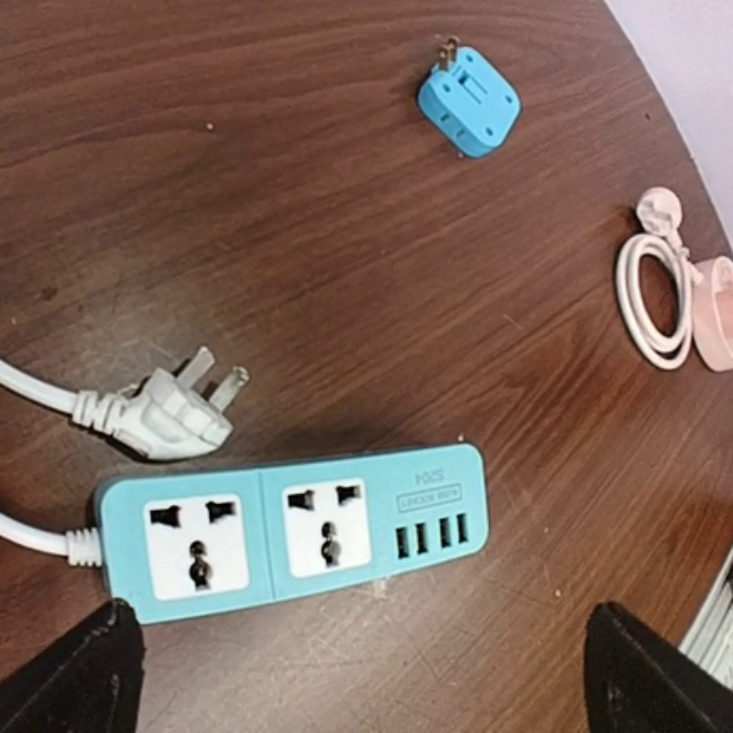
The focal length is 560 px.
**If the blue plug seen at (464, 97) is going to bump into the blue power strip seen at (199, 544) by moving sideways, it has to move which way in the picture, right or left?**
left

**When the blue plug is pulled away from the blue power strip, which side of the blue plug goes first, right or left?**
right

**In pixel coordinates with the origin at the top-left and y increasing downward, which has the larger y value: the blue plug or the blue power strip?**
the blue power strip

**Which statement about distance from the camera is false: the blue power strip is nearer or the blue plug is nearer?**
the blue plug is nearer

